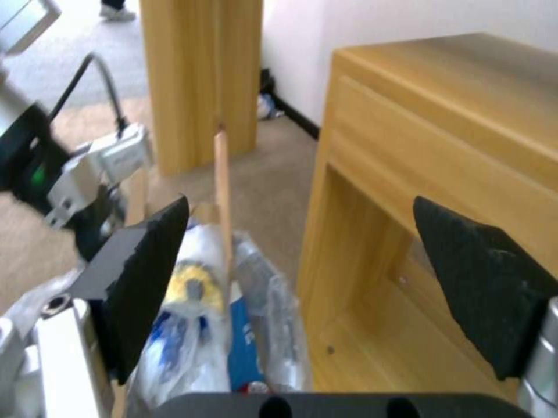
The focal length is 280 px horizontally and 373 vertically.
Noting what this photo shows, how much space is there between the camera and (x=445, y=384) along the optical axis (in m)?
0.58

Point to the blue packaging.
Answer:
(240,342)

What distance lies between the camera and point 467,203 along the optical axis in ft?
0.79

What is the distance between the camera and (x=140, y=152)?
35.3 centimetres

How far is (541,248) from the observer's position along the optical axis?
208mm
